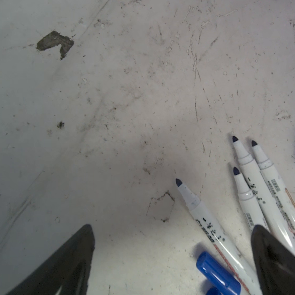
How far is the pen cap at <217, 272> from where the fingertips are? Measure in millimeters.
75

